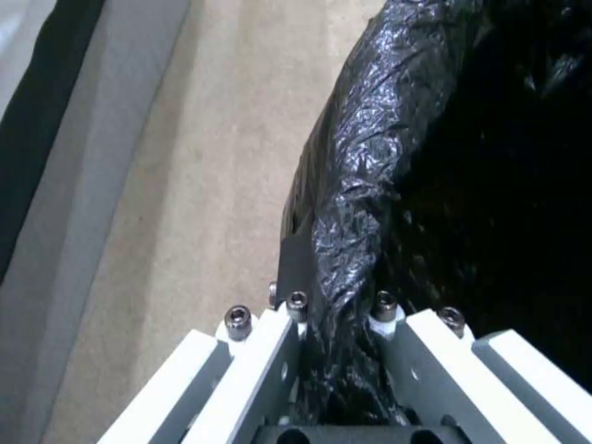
Operator: Find the distance between the surface at 191,296 and the camera. Tell me briefly.
Robot: 500 millimeters or so.
Operator: How far from the camera would you say the surface at 39,250 is? Tell me briefly.
Robot: Around 434 millimeters.
Operator: How much farther from the viewer is the surface at 86,45 than the surface at 22,103? Tell me briefly.
Robot: 105 millimeters farther.
Operator: Can you measure the surface at 155,24 to the surface at 191,296? Tell me briefly.
Robot: Approximately 460 millimeters.
